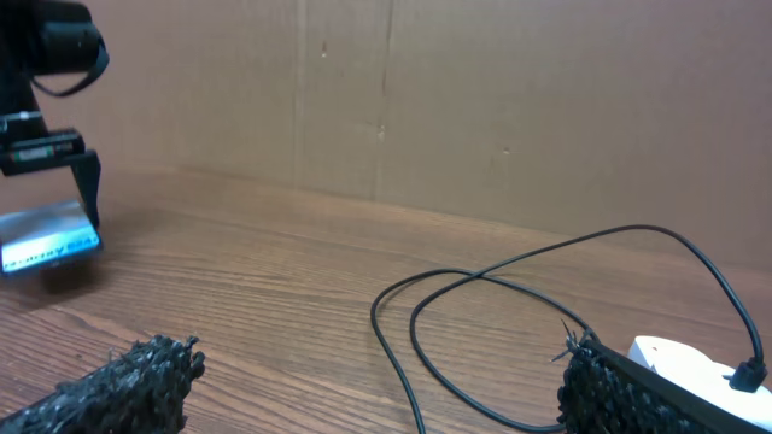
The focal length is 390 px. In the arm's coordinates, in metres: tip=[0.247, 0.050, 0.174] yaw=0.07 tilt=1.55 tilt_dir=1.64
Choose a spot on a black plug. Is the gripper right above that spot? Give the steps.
Black plug: at (749, 375)
Spot straight below the gripper: below the image
Error right in the image ~ 0.260 m
Error up in the image ~ 0.123 m
Image right, in the arm's axes = (cos(yaw), sin(yaw)) = (cos(0.07), sin(0.07)) = (0.998, 0.070)
Image up, in the arm's axes = (-sin(yaw), cos(yaw)) = (-0.070, 0.998)
Move = error right * image right + error up * image up = 0.260 * (0.998, 0.070) + 0.123 * (-0.070, 0.998) = (0.251, 0.141) m
Goal = tip + move = (0.247, 0.050) + (0.251, 0.141) = (0.498, 0.191) m
Distance to move = sqrt(0.251**2 + 0.141**2) = 0.288 m
Lined up (within 0.02 m)? 0.288 >= 0.02, so no
